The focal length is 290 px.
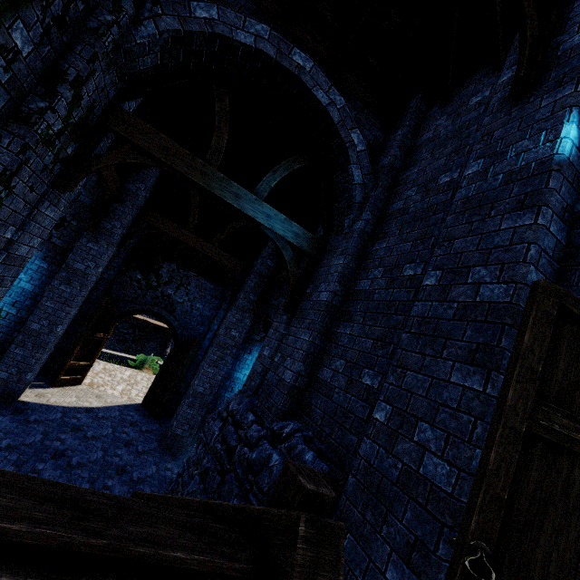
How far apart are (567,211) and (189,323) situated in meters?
12.9

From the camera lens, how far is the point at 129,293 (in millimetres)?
12266

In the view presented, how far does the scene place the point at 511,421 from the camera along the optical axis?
1668mm

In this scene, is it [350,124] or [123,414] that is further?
[123,414]

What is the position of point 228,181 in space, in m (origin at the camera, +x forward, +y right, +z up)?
(5.42, -1.14, 2.02)

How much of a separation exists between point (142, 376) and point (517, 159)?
18253mm

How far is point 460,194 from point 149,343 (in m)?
37.2

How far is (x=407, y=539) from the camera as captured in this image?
82.5 inches

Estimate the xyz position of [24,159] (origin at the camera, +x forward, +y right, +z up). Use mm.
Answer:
(3496, -3207, 1579)

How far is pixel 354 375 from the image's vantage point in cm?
385

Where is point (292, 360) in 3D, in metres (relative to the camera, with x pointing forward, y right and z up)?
(4.92, 0.04, -1.19)

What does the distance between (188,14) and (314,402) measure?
609 centimetres

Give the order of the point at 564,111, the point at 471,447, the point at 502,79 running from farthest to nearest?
the point at 502,79, the point at 564,111, the point at 471,447

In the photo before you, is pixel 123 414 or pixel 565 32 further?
pixel 123 414

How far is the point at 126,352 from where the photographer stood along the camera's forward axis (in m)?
31.8

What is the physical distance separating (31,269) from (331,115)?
946 centimetres

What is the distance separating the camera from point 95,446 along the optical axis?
8.11m

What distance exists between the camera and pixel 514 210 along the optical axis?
267 cm

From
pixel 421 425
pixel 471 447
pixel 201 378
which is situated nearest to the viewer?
pixel 471 447

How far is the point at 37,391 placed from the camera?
9.48 metres

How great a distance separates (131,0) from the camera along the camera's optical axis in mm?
3881

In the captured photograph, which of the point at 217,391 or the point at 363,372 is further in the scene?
the point at 217,391

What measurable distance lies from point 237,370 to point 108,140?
324 inches
